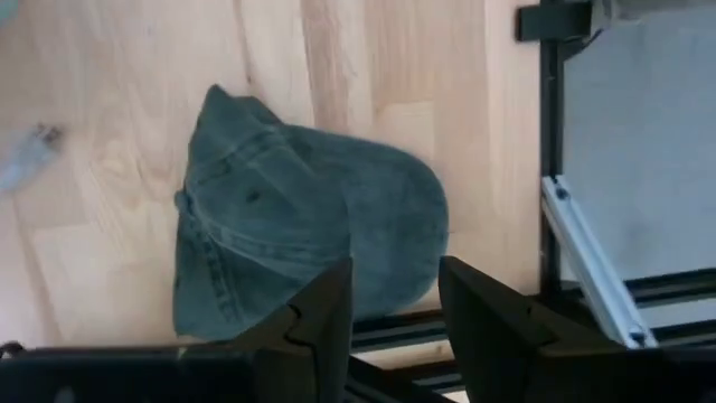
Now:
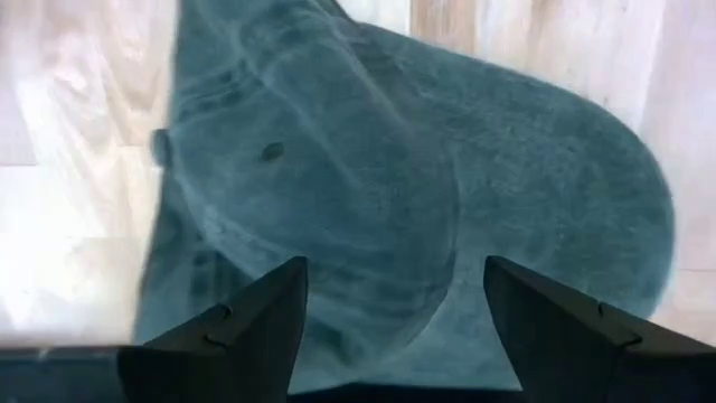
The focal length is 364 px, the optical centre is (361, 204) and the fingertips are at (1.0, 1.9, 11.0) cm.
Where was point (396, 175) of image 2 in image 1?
[318, 199]
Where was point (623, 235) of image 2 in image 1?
[425, 214]
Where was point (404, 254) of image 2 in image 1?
[325, 235]
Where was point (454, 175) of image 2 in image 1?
[343, 196]
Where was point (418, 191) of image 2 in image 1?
[330, 207]
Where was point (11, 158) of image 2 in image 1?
[68, 221]
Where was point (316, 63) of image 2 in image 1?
[277, 157]
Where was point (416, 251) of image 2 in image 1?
[331, 233]
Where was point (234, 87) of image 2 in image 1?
[228, 165]
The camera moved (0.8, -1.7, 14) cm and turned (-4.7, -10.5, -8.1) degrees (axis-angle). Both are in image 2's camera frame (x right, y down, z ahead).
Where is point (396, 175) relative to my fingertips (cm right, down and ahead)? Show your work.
Same point in image 1: (318, 199)
Lens distortion: small
With the camera's turn undone = (318, 199) rotated by (4.7, 10.5, 8.1) degrees = (388, 168)
Parallax in x = 388 - 396 = -8 px, too small to triangulate
Depth by eye ≈ 15.0 cm
Right of the camera = (x - centre x) × depth / focal length = (396 - 361) × 15.0 / 364 = 1.4 cm
Down from the camera = (y - centre y) × depth / focal length = (175 - 204) × 15.0 / 364 = -1.2 cm
From the fingertips = (right, down, depth) - fingertips = (1.4, -1.2, 15.0) - (1.0, 1.9, 11.0) = (0.4, -3.1, 4.0) cm
If I closed now, would that point be between the fingertips? no
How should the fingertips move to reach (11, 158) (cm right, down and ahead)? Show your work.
Same point in image 1: (68, 221)
Lens distortion: small
With the camera's turn undone = (68, 221) rotated by (4.7, 10.5, 8.1) degrees = (166, 158)
Parallax in x = 166 - 11 = 155 px
Pixels from centre = 166 - 361 = -195 px
Depth = (focal length × move right - pixels from centre × move ahead) / parallax = (364 × 0.8 - (-195) × 14) / 155 = (291.2 - (-2730)) / 155 = 3021.2 / 155 = 19.5 cm
Right of the camera ≈ -19.0 cm
Down from the camera ≈ -2.5 cm
From the fingertips = (right, down, depth) - fingertips = (-19.0, -2.5, 19.5) - (1.0, 1.9, 11.0) = (-20.0, -4.4, 8.5) cm
If I closed now, would that point be between the fingertips? no
